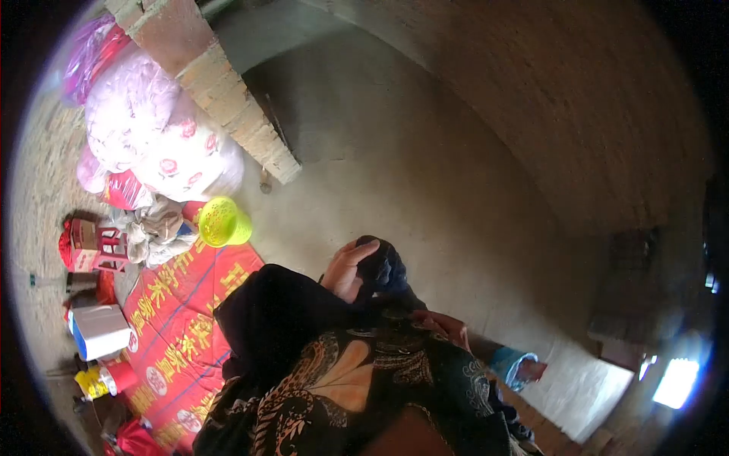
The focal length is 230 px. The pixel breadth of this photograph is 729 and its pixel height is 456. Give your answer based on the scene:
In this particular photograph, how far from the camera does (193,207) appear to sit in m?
1.22

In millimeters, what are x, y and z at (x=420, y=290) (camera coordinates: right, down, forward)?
(310, 351, 1332)

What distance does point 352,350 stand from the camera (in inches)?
9.20

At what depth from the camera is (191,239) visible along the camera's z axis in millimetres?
1279

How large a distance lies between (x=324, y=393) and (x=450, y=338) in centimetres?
22.9

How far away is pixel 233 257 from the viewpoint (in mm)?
1325

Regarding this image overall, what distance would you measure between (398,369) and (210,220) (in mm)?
1264

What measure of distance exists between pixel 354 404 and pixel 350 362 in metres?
0.06

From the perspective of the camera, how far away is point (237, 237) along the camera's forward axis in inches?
45.24

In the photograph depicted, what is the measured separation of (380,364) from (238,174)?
1.38 meters

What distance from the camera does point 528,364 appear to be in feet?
3.31

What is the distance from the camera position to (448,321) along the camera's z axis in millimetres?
354

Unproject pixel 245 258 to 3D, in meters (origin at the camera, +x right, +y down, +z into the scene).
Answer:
(-0.775, 0.170, 1.313)

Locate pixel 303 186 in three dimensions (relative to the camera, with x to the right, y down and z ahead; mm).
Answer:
(-394, -274, 1370)

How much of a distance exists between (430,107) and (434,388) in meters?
1.59

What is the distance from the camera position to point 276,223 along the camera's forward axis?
4.347ft

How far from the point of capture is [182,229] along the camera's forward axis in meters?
1.21

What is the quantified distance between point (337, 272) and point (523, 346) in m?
1.67
